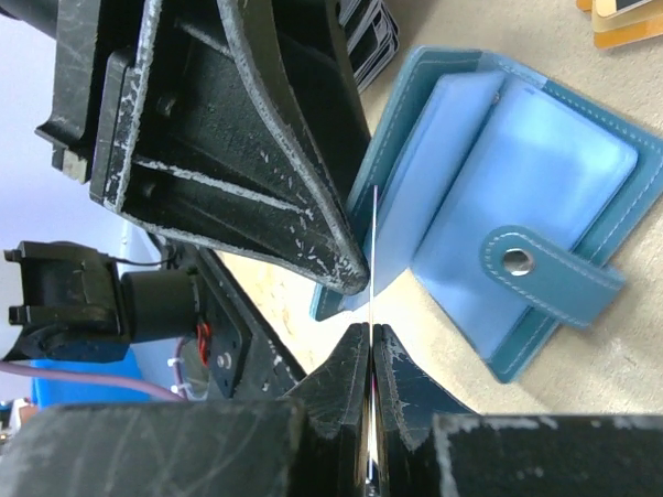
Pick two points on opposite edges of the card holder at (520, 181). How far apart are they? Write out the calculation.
Actual size: about 9.2 cm
Opposite edges: (370, 146), (622, 282)
Size in pixels = sqrt((622 - 370)^2 + (282 - 146)^2) = 286 px
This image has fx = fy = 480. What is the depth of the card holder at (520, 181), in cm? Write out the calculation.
Distance = focal length * actual size / size in pixels = 480 * 9.2 / 286 = 15.4 cm
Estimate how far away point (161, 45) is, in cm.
11.1
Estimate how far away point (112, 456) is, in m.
0.031
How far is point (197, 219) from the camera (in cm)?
15.0
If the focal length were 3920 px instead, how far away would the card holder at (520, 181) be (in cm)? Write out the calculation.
Distance = focal length * actual size / size in pixels = 3920 * 9.2 / 286 = 126.1 cm
